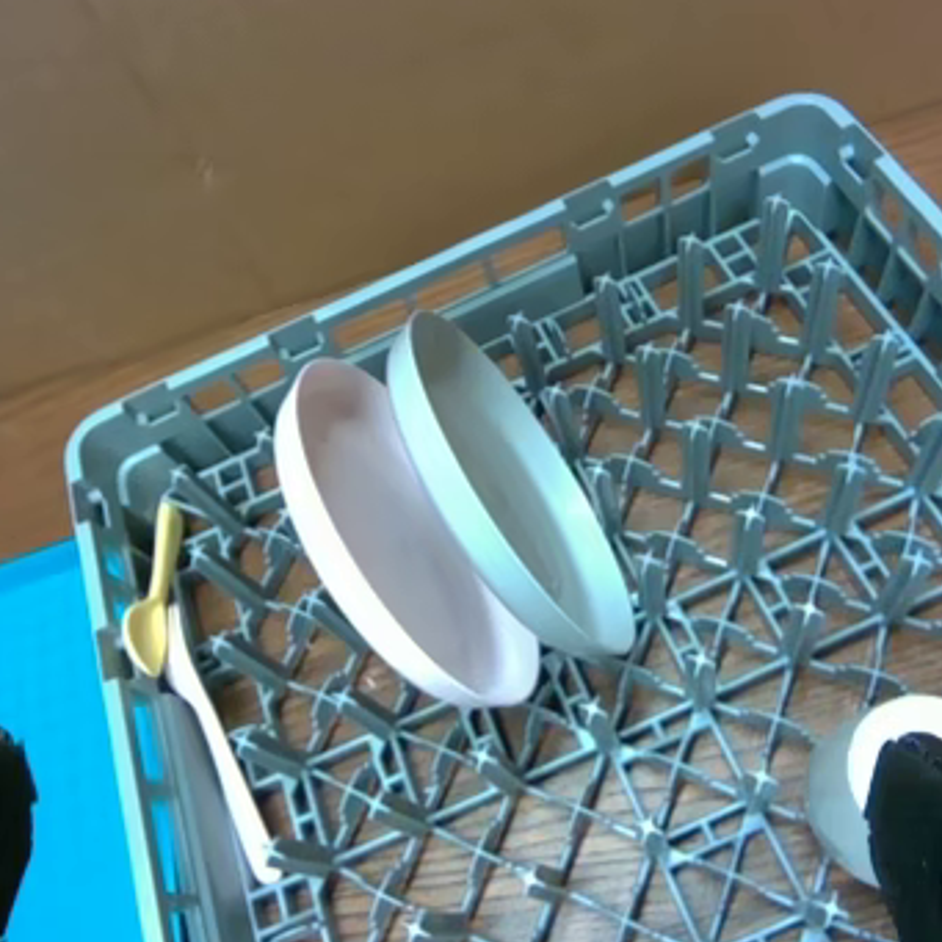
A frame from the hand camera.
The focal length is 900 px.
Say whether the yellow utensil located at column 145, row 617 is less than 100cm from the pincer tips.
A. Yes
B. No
A.
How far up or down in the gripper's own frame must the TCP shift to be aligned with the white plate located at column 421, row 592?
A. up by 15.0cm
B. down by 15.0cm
B.
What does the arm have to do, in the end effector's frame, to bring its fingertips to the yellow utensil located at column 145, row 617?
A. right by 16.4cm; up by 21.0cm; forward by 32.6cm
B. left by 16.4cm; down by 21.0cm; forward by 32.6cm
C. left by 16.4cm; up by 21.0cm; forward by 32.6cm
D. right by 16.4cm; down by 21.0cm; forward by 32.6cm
B.
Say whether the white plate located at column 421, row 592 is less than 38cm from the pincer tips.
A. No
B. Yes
B.
